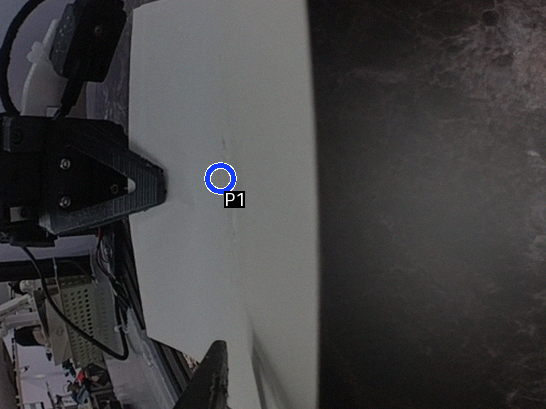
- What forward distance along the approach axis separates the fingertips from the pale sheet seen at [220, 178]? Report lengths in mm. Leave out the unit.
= 67
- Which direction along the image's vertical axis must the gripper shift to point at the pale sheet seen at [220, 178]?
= up
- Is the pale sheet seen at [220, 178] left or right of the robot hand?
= left
